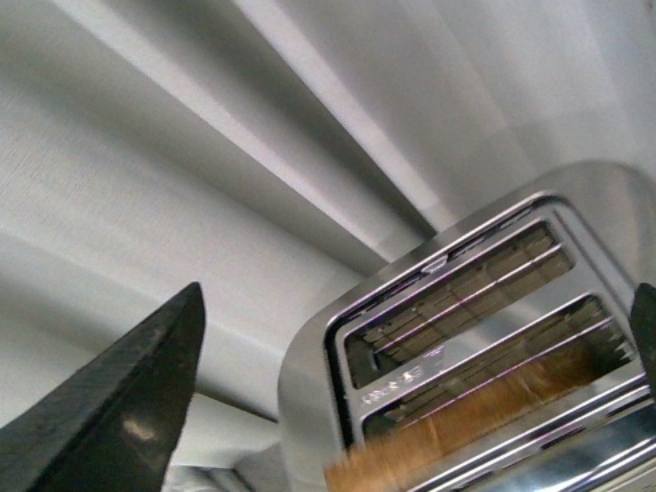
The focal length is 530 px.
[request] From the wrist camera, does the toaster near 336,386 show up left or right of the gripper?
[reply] left
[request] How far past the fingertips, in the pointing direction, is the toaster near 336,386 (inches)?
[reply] 5.0
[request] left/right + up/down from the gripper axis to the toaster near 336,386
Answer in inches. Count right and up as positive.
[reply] [-0.9, -7.2]
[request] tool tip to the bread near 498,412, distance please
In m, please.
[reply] 0.174
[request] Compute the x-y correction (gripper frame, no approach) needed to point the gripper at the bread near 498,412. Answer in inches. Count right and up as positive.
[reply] [2.1, -5.7]
